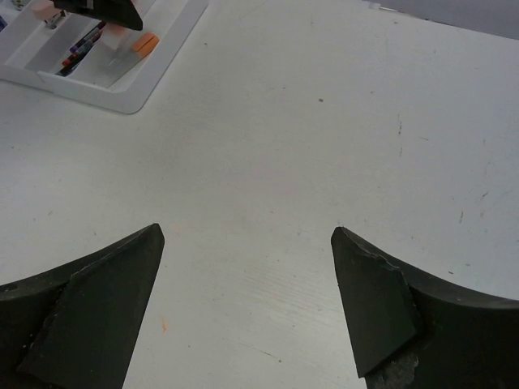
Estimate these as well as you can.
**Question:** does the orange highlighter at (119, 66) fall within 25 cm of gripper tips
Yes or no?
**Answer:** no

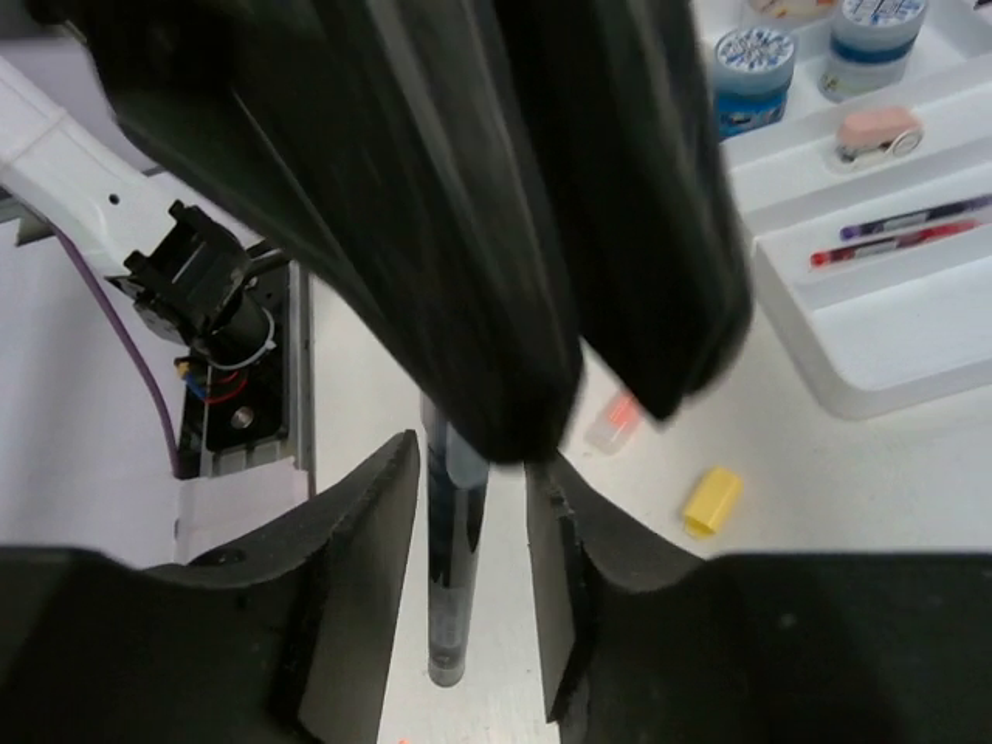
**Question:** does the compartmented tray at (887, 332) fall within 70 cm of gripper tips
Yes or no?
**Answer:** yes

